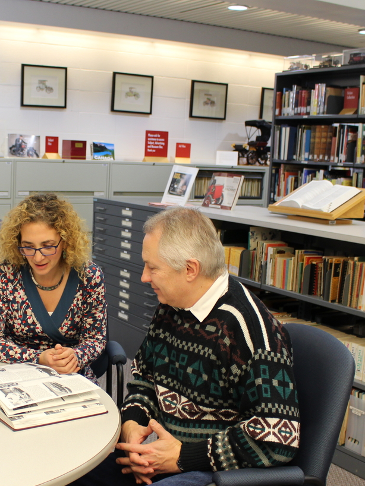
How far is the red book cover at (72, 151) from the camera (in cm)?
614.5
